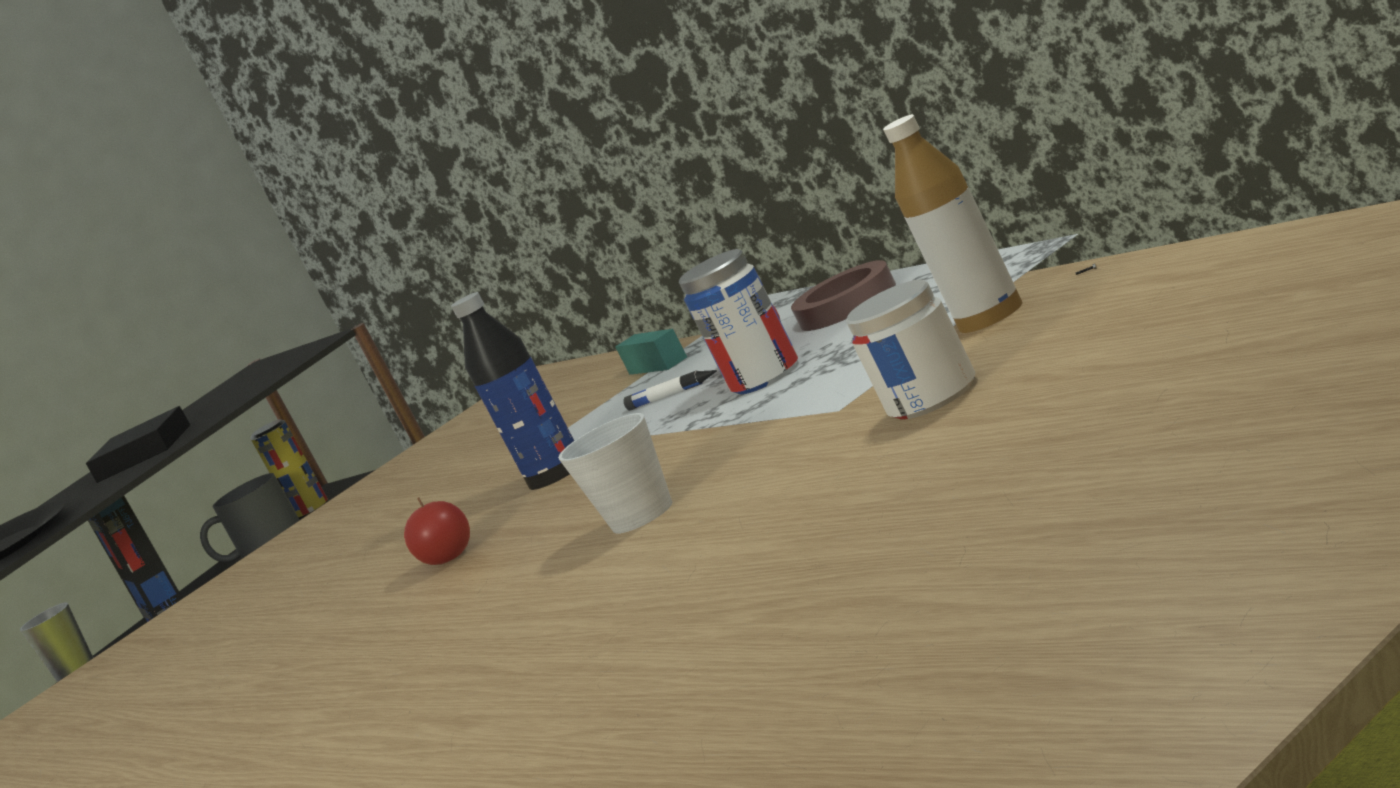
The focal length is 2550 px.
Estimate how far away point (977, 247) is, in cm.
230.8
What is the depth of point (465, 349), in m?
2.536
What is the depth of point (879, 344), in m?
2.138
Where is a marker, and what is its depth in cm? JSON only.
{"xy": [666, 389], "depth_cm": 265.1}
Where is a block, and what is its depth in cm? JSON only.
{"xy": [651, 351], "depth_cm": 278.6}
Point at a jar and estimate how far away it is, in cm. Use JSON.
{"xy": [910, 350], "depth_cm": 213.4}
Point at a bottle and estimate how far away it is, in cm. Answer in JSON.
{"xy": [513, 394], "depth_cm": 252.6}
